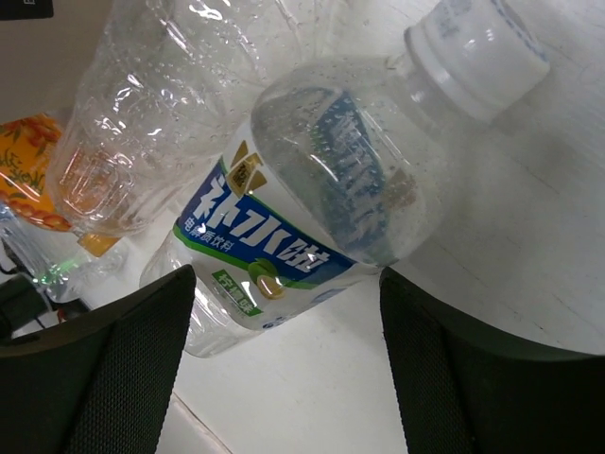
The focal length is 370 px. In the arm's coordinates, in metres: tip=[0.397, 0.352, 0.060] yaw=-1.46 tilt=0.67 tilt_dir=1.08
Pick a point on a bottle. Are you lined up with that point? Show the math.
Bottle: pixel (303, 156)
Going straight down, the gripper lands at: (287, 273)
Offset right in the image ≈ 0.013 m
Offset up in the image ≈ 0.053 m
Image right, in the arm's axes = (cos(yaw), sin(yaw)) = (cos(-1.46), sin(-1.46)) = (0.111, -0.994)
Image up, in the arm's axes = (-sin(yaw), cos(yaw)) = (0.994, 0.111)
Move = offset right * image right + offset up * image up = 0.013 * (0.111, -0.994) + 0.053 * (0.994, 0.111) = (0.054, -0.007) m
Goal = tip + move = (0.397, 0.352) + (0.054, -0.007) = (0.451, 0.345) m
Length of the move = sqrt(0.054^2 + (-0.007)^2) = 0.054 m
Lined up (within 0.02 m)? 0.054 >= 0.02, so no
